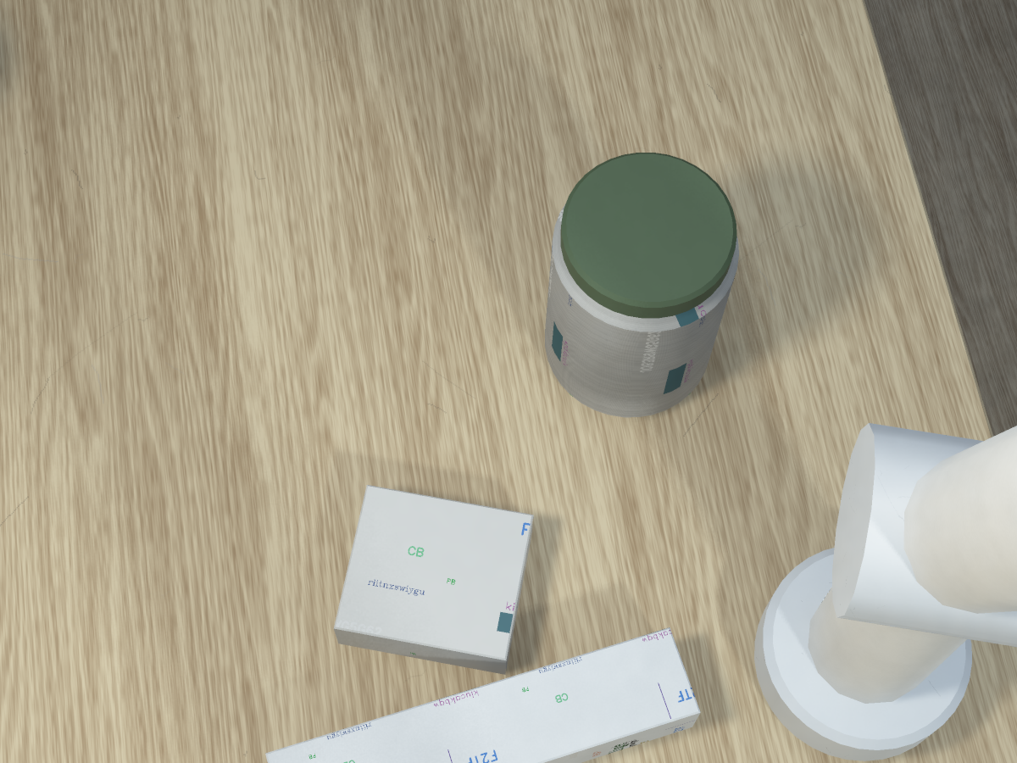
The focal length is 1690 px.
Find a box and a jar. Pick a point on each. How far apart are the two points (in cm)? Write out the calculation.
Box: pixel (434, 579), depth ≈ 79.2 cm
Jar: pixel (638, 283), depth ≈ 74.2 cm
Offset across the image ≈ 16.4 cm
Depth offset = 79.2 - 74.2 = 5.0 cm
Total distance = sqrt(offset across the image^2 + depth offset^2) = sqrt(16.4^2 + 5.0^2) = 17.1 cm
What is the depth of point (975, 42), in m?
2.042
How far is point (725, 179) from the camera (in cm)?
91.2
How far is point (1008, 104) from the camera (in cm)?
200.8
